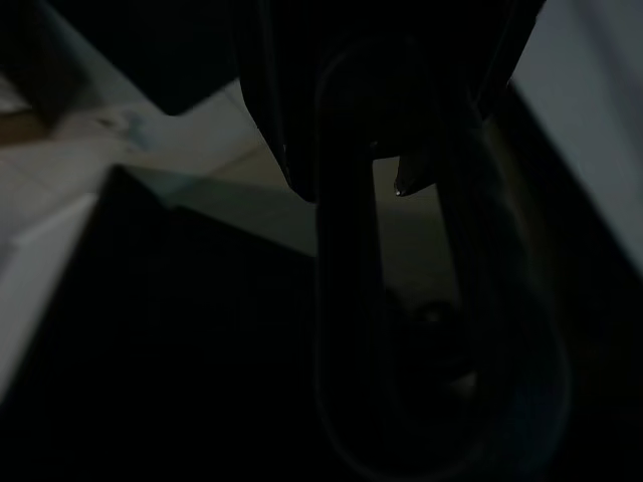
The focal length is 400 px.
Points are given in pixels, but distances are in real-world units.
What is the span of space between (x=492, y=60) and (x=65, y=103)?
2.955ft

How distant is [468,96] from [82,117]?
965 mm

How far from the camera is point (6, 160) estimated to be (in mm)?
880

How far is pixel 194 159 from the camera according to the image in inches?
35.64

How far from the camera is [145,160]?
90.3 centimetres

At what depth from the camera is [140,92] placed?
0.802 m

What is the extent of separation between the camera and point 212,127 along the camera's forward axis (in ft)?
2.790

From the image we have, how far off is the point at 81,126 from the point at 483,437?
994 mm

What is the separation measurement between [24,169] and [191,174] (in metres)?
0.376

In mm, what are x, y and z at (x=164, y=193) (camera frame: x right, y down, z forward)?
(-395, -130, 981)

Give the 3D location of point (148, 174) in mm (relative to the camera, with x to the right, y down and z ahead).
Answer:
(-415, -169, 933)

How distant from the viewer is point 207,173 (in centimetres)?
93.9

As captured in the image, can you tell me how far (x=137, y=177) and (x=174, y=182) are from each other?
0.282 feet

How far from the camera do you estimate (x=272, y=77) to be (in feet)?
0.205

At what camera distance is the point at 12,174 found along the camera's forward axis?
907mm

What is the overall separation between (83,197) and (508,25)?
1.025 m

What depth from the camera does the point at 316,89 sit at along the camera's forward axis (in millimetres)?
62

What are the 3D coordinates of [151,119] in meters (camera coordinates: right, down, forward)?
(-0.366, -0.267, 0.836)
